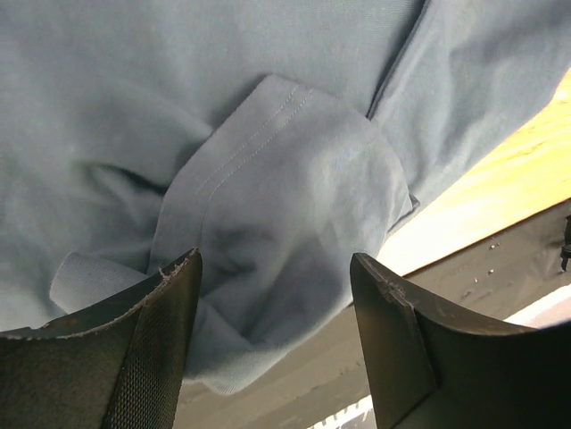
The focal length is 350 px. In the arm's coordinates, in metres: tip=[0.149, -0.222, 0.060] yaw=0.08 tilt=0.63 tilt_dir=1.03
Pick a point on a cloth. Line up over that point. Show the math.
Cloth: pixel (272, 136)
Where the gripper would land: (271, 250)
Offset right in the image ≈ 0.012 m
Offset up in the image ≈ 0.046 m
Image right, in the arm's axes = (cos(yaw), sin(yaw)) = (cos(0.08), sin(0.08)) = (0.997, 0.080)
Image up, in the arm's axes = (-sin(yaw), cos(yaw)) = (-0.080, 0.997)
Move = offset right × image right + offset up × image up = 0.012 × (0.997, 0.080) + 0.046 × (-0.080, 0.997) = (0.008, 0.047) m
Target = tip + move = (0.149, -0.222) + (0.008, 0.047) = (0.157, -0.175) m
Length of the move = √(0.008² + 0.047²) = 0.048 m
Already lined up (within 0.02 m)? 0.048 ≥ 0.02, so no
